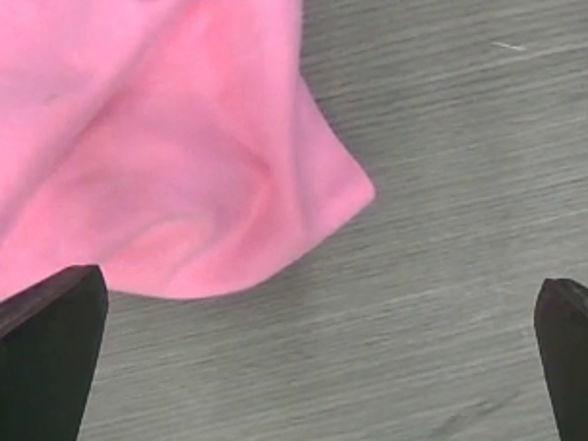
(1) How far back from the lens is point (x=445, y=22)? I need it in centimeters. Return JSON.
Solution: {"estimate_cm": 29.3}
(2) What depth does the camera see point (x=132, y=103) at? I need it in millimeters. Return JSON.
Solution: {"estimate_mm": 252}
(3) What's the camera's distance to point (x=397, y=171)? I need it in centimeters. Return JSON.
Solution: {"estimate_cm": 29.5}
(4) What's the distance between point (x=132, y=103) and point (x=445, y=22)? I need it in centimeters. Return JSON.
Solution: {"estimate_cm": 12.6}
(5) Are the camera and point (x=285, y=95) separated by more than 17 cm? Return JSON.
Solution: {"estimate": true}
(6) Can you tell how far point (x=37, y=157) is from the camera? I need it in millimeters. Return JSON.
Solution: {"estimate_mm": 232}
